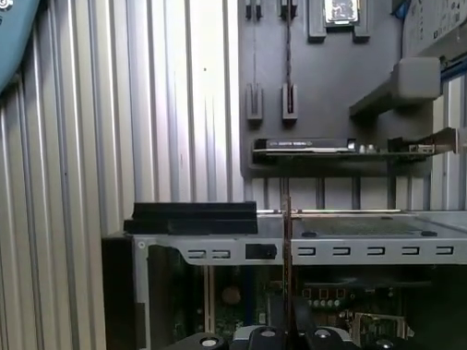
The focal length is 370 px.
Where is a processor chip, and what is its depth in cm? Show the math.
Location: (341, 1)
Opposite edges: (324, 6), (359, 6)
Apparent span = 359 - 324 = 35 px
Physical span: about 3.5 cm
Depth = focal length * physical span / apparent span = 370 * 3.5 / 35 = 37.0 cm
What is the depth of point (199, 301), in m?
0.39
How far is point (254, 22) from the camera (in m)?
0.37
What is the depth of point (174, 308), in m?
0.40
